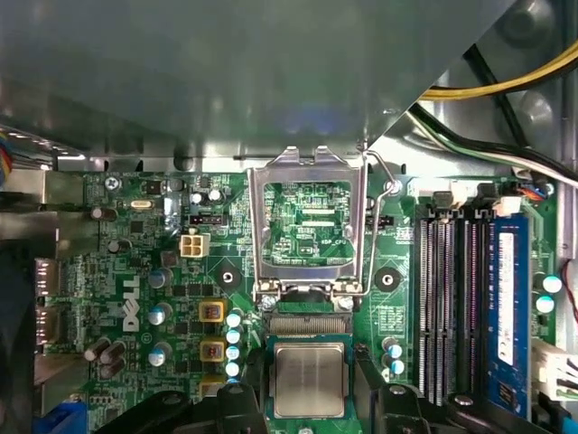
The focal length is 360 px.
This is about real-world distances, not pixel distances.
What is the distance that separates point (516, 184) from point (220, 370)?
0.524ft

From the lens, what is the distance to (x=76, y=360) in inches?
6.38

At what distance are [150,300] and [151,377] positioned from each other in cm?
3.7

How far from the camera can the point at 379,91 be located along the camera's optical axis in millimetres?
86

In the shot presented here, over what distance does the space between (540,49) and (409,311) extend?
147 mm

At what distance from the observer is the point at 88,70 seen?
7.6cm

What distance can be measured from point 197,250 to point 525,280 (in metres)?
0.14

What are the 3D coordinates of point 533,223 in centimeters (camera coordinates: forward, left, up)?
(16.8, -11.6, -0.1)

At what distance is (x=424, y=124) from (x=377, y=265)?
0.222 feet

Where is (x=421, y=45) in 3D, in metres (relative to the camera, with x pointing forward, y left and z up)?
(0.063, -0.024, 0.031)

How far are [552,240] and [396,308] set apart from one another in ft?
0.27

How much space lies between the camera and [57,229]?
141 mm

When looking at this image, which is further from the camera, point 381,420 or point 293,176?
point 293,176

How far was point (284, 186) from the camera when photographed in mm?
168

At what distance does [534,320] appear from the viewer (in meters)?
0.16

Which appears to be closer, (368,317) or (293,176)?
(293,176)

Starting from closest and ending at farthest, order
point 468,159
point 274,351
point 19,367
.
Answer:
point 19,367 → point 274,351 → point 468,159

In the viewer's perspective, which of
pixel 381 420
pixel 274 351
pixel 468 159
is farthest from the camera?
pixel 468 159

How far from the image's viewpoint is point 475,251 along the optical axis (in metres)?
0.16

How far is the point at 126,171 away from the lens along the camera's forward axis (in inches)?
6.89

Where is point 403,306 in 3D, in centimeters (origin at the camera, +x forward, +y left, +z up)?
(16.8, -5.4, -4.0)

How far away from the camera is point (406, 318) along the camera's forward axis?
0.551 feet

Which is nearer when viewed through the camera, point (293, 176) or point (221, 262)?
point (293, 176)
